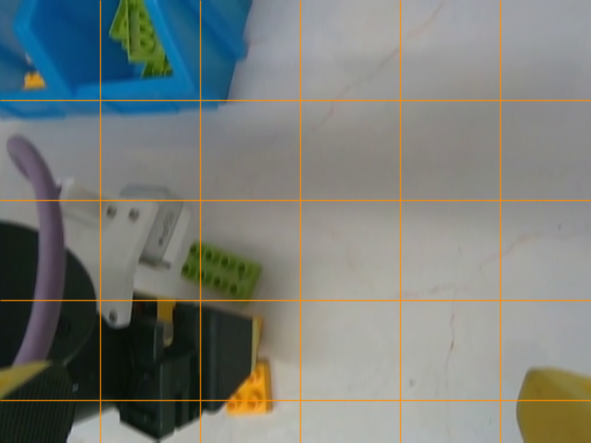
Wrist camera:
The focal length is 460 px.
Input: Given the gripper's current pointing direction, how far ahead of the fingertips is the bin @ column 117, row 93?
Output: Around 31.9cm.
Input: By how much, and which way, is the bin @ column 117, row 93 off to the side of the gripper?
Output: 14.8cm left.
